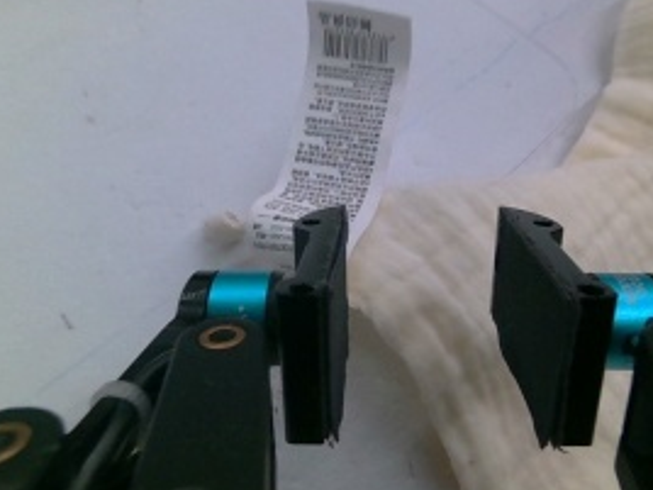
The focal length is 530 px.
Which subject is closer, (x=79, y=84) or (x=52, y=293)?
(x=52, y=293)

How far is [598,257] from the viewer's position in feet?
0.49

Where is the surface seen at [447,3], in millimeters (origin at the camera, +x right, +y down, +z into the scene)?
(51, -102, 217)

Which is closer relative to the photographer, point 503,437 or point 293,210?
point 503,437

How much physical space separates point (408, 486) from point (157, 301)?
8.1 cm

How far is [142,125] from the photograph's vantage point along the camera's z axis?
179mm

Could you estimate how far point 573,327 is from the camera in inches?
2.75

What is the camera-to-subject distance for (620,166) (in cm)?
16.9

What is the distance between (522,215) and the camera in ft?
0.32

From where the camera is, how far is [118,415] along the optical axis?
0.06 meters

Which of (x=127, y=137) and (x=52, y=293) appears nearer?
(x=52, y=293)

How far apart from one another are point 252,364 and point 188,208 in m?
0.11

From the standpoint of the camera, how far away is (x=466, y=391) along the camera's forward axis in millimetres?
134

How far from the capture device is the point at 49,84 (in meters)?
0.19

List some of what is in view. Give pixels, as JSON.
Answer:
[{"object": "white printed care label", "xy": [339, 118]}]

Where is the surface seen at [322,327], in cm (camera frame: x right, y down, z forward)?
(0.0, 1.1, 7.4)

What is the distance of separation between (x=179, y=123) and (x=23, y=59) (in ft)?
0.21

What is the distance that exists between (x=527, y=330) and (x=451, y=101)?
4.86 inches
